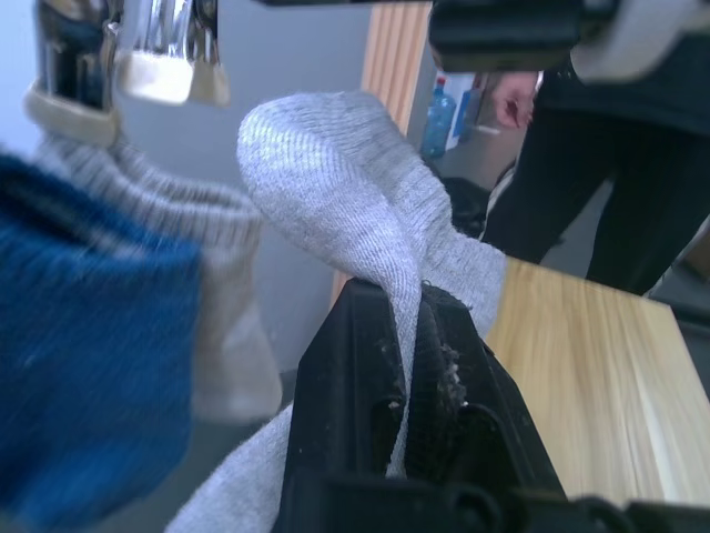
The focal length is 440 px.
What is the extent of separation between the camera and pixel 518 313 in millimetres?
427

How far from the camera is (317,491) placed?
0.049 meters

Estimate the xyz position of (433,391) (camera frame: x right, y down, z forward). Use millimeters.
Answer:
(12, 19, 67)

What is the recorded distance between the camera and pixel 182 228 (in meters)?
0.130

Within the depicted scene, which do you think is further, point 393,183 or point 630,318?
point 630,318

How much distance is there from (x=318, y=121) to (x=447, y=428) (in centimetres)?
7.5

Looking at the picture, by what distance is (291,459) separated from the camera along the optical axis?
0.189 ft

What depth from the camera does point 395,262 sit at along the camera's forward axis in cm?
8.4

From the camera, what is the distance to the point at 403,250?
8.6cm

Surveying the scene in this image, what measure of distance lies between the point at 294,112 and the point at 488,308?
0.245 feet

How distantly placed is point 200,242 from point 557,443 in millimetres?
295

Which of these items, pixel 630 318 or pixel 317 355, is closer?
pixel 317 355

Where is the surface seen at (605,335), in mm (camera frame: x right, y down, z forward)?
(229, 63, 398)

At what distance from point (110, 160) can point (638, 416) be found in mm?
379

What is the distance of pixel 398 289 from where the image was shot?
0.081m

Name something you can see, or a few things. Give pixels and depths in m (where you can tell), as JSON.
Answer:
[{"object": "light grey sock", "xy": [345, 189], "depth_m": 0.090}, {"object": "blue sock", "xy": [90, 368]}]

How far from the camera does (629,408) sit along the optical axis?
335mm
